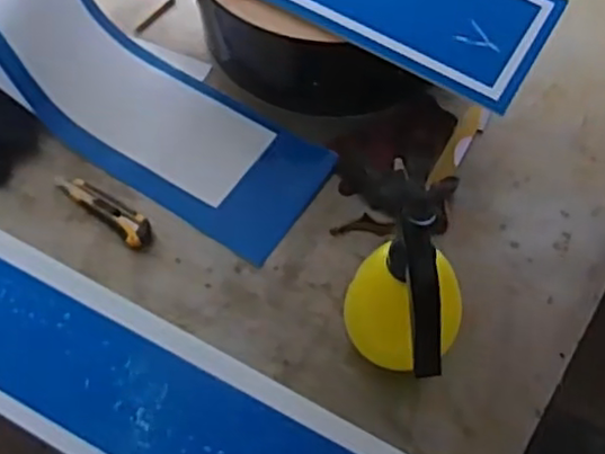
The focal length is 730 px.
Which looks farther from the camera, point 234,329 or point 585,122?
point 585,122

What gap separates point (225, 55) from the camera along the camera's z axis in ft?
3.636

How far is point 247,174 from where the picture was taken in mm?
1037

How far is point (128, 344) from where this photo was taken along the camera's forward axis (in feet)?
3.028

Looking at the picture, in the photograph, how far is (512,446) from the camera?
2.777ft

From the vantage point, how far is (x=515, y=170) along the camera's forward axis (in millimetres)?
1023

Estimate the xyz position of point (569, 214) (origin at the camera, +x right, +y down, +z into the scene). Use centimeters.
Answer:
(36.8, -1.7, 98.9)

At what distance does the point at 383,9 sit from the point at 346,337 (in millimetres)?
441

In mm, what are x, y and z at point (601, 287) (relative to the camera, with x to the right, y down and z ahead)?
(391, 79, 927)

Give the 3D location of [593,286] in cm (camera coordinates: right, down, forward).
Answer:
(38.2, 7.8, 93.0)

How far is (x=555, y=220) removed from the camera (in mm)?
988

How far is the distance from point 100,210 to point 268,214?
226mm

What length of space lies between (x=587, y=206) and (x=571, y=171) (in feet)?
0.181

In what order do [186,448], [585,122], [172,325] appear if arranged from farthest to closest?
[585,122] → [172,325] → [186,448]

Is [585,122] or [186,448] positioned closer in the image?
[186,448]

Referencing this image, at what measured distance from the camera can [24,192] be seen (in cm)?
104.4

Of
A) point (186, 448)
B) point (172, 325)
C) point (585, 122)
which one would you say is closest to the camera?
point (186, 448)

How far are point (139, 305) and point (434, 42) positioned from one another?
510 millimetres

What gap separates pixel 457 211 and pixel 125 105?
483 mm

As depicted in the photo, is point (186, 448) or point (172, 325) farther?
point (172, 325)

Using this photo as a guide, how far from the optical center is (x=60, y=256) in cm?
100.3

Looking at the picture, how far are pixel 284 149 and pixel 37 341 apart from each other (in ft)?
1.363

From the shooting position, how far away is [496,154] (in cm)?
103.8
